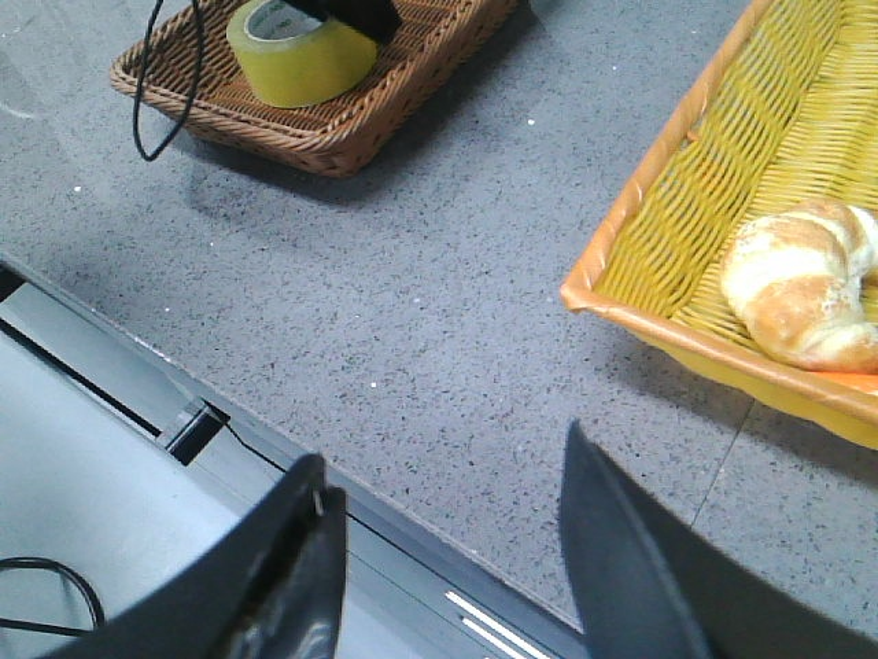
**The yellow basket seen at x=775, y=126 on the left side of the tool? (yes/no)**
No.

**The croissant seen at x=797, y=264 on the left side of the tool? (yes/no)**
No.

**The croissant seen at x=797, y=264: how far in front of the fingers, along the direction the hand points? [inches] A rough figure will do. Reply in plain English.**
Ignoring sideways offset, the croissant seen at x=797, y=264 is ahead of the fingertips along the tool axis by 8 in.

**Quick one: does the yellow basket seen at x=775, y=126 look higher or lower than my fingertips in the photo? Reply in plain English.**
The yellow basket seen at x=775, y=126 is higher in the photo.

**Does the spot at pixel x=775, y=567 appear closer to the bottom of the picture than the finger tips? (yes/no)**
Yes.

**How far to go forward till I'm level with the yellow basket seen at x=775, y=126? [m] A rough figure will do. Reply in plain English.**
Along where the gripper points, the separation between its tips and the yellow basket seen at x=775, y=126 is 0.34 m.

